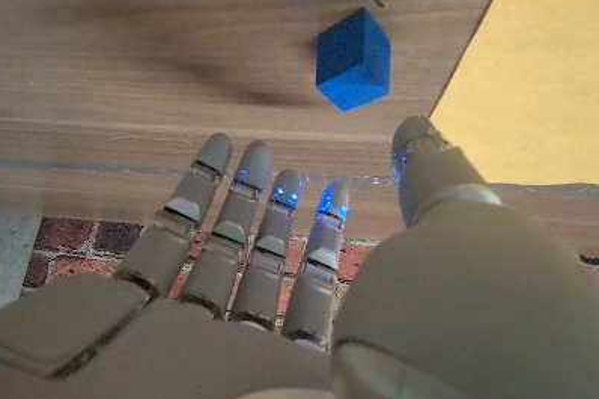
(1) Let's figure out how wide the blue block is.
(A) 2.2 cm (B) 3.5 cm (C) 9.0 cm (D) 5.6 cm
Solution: B
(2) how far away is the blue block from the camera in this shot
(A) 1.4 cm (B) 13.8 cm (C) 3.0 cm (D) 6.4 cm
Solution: B
